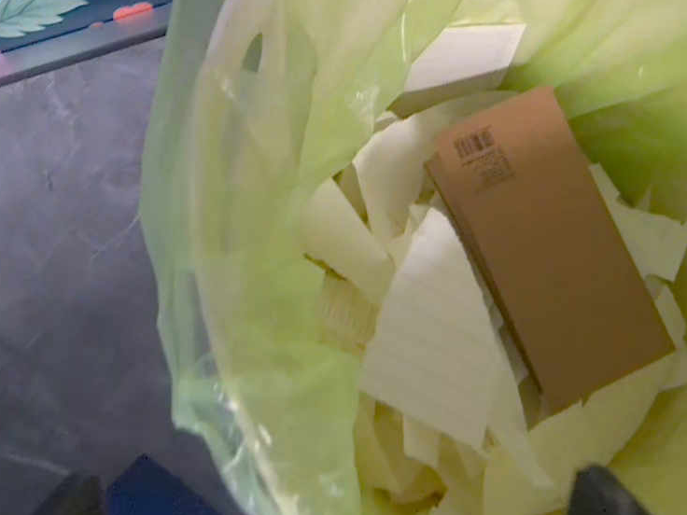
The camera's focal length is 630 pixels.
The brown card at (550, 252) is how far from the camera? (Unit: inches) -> Roughly 12.5 inches
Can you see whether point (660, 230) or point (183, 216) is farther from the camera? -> Point (660, 230)
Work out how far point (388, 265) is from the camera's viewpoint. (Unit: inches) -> Roughly 11.6 inches
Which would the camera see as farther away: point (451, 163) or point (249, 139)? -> Point (451, 163)
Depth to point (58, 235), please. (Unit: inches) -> Roughly 17.6 inches
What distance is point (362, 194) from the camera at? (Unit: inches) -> Roughly 12.7 inches
